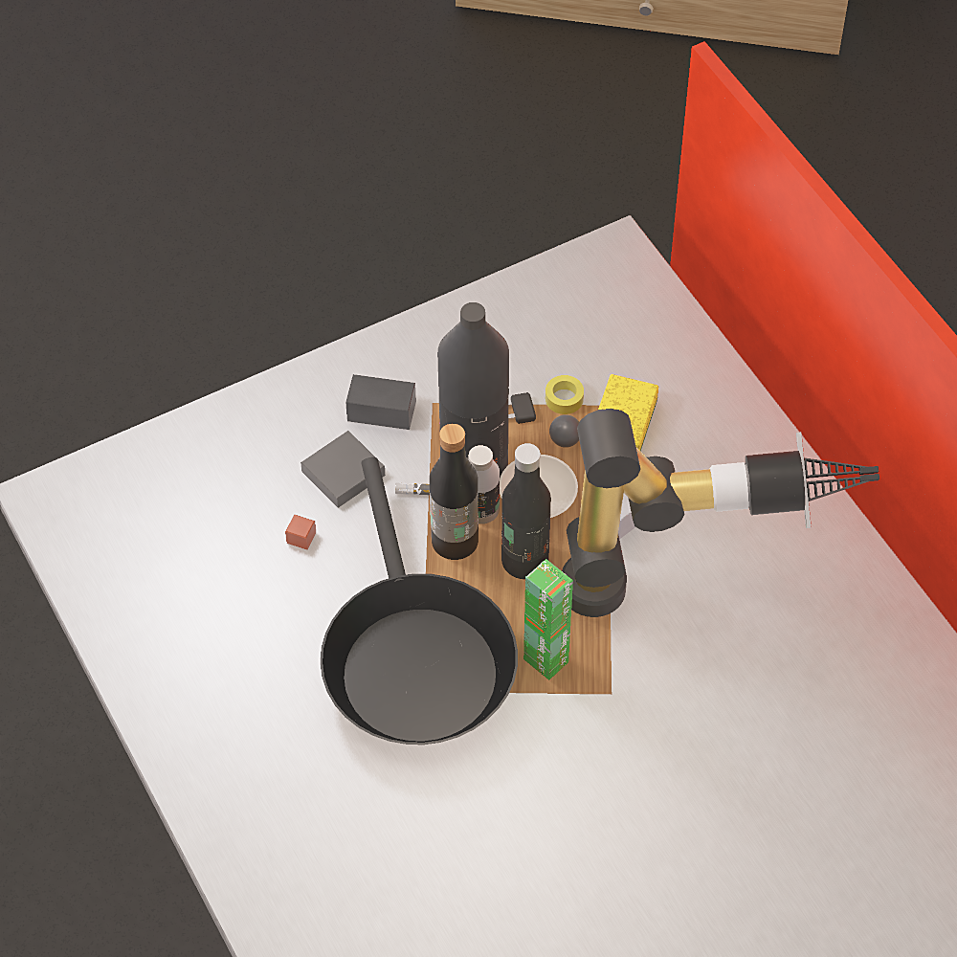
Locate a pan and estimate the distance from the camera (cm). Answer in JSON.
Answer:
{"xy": [416, 648], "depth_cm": 279.8}

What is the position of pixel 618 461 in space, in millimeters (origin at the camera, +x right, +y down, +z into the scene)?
(159, -19, 2564)

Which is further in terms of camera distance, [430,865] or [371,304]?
[371,304]

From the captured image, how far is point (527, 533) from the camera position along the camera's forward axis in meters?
2.774

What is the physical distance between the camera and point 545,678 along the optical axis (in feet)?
9.112

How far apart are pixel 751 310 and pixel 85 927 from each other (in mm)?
1377

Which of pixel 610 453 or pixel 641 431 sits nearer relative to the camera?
pixel 610 453

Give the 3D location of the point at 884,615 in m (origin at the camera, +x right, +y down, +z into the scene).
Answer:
(0.507, 0.171, 2.827)

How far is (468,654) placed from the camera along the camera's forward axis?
2.793 metres

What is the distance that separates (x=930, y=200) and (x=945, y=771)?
1847mm

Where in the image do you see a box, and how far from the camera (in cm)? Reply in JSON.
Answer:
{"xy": [339, 468], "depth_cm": 293.2}

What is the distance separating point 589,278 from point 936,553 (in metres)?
0.609

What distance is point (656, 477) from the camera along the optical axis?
266.8cm

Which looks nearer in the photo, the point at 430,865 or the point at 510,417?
the point at 430,865

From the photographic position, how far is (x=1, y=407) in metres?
4.030

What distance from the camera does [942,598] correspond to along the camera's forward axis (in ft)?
9.878

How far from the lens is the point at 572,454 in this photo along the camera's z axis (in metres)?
2.971

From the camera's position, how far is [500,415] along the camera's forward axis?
9.288ft

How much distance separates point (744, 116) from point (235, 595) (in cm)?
90.6
